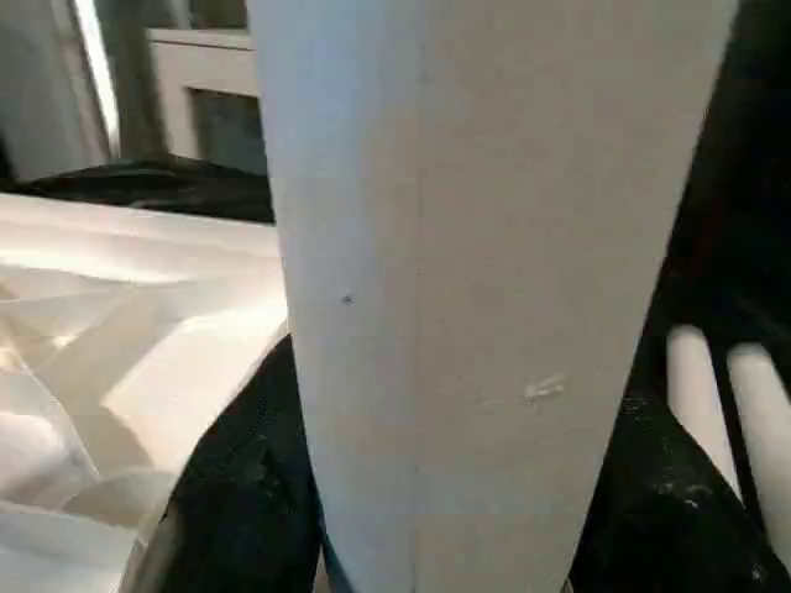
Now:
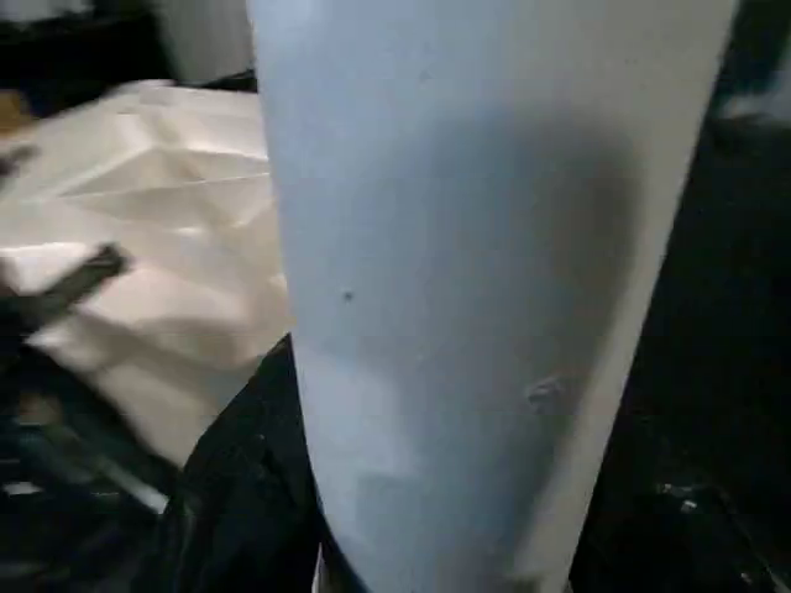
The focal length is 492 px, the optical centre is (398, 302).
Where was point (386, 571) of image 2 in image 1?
out of view
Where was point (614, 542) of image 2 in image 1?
on the gripper
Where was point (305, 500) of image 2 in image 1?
on the gripper
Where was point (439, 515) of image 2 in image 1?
out of view
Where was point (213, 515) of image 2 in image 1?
on the gripper
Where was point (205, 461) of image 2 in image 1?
on the gripper
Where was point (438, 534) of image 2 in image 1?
out of view
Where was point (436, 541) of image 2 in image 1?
out of view
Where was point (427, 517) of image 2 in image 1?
out of view
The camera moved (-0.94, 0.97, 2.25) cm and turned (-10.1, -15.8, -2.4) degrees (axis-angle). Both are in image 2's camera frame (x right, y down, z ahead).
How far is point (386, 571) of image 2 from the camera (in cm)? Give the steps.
In image 1: out of view, so can't triangulate
Estimated depth ≈ 7.0 cm
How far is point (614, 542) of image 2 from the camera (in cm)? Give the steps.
In image 1: it moves with the camera, so can't triangulate
Estimated depth ≈ 7.1 cm
